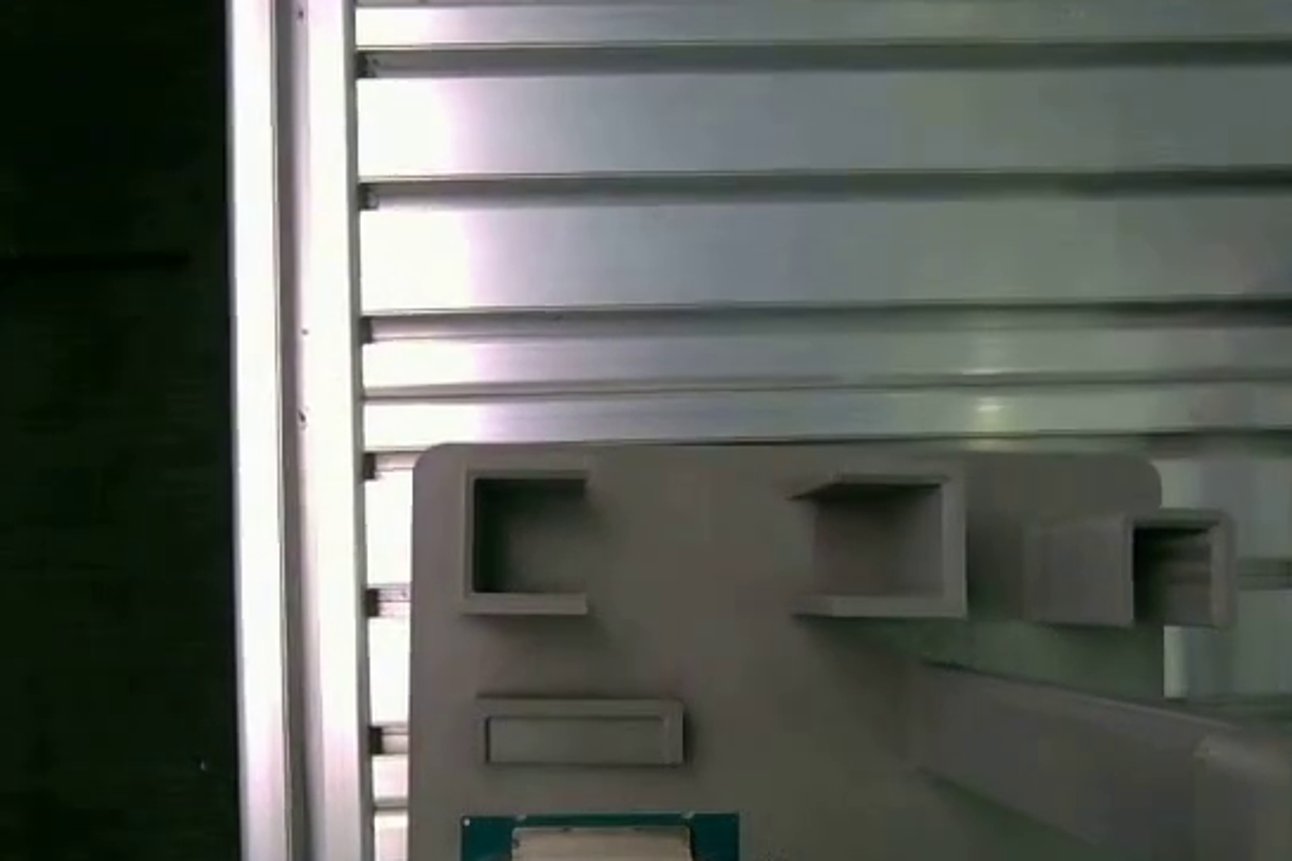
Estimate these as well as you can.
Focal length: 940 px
The grey fixture block located at column 1127, row 568 is roughly 3 cm across.
The grey fixture block located at column 1127, row 568 appears at a camera distance of 23 cm.
